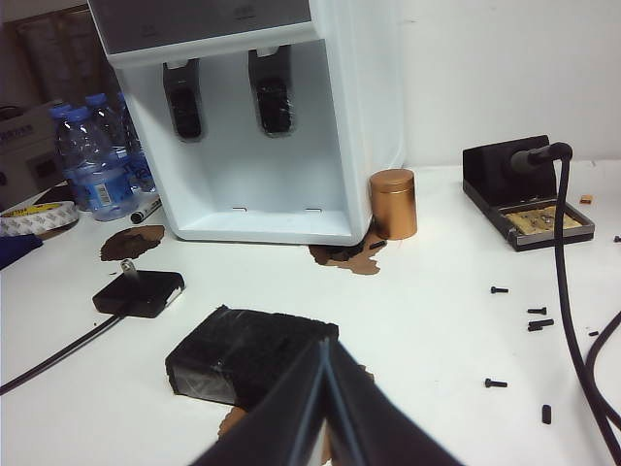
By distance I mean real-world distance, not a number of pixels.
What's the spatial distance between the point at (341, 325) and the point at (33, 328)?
306 millimeters
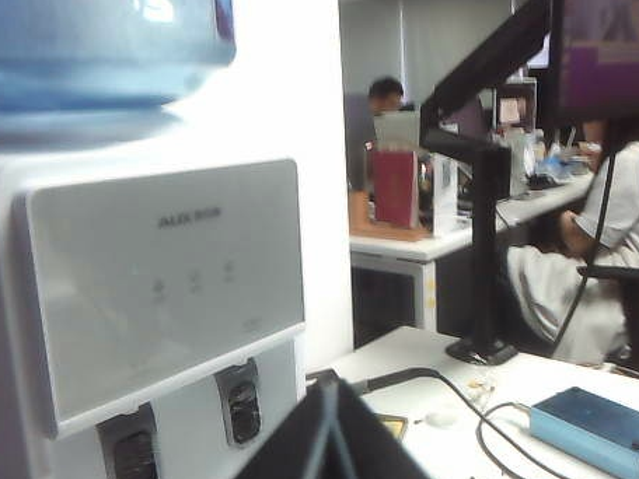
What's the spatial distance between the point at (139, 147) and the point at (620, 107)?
577 millimeters
